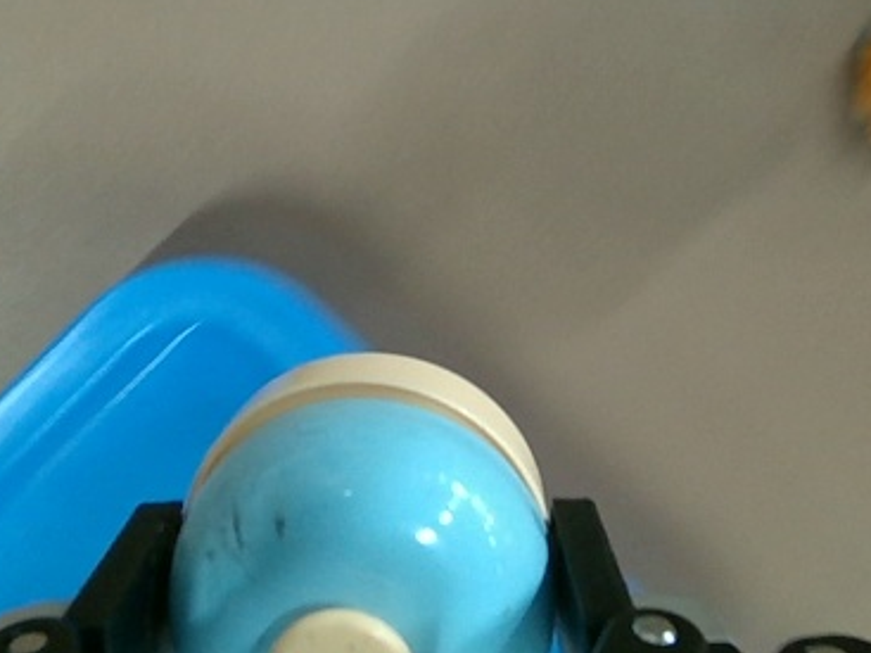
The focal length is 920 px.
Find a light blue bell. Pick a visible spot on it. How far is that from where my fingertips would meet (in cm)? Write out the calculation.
Where the fingertips would meet: pixel (364, 537), depth ≈ 16.4 cm
Light blue bell: pixel (364, 568), depth ≈ 12.3 cm
Forward = object depth − fingertip depth = 12.3 − 16.4 = -4.1 cm
Right of the fingertips ≈ 0.3 cm
Down from the fingertips ≈ -1.0 cm
Total distance = √(forward² + right² + down²) = √((-4.1)² + 0.3² + (-1.0)²) = 4.2 cm
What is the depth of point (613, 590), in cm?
12.4
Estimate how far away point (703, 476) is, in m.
0.28
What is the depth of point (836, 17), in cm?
25.2
